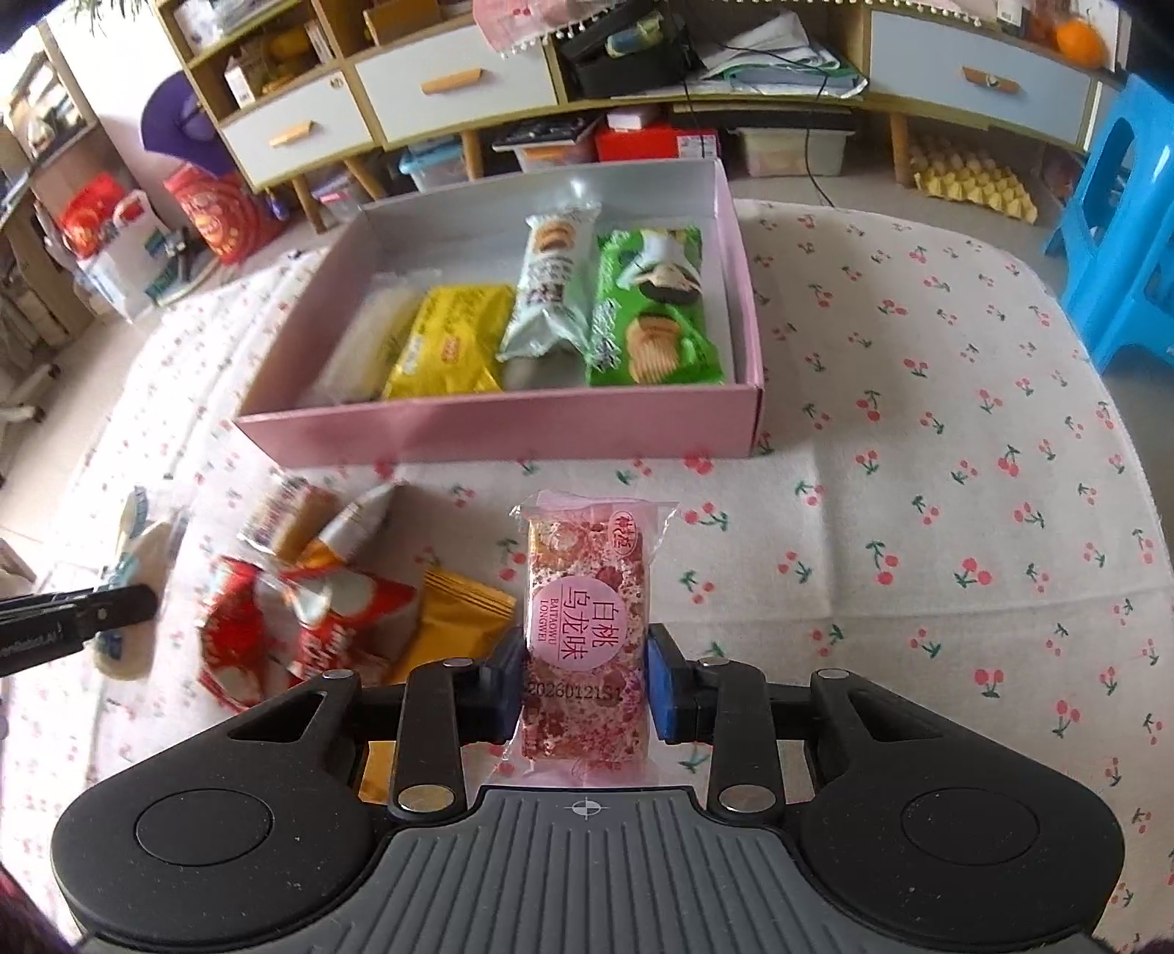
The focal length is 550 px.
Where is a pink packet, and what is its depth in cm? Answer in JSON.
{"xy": [585, 710], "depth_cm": 11.8}
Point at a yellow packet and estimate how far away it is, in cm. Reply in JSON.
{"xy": [450, 352], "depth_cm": 25.8}
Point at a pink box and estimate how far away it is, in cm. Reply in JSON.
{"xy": [470, 230], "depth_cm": 34.5}
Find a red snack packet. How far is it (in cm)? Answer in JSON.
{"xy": [234, 624], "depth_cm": 20.1}
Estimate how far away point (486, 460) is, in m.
0.254
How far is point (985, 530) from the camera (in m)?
0.191
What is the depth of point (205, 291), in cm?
118.3
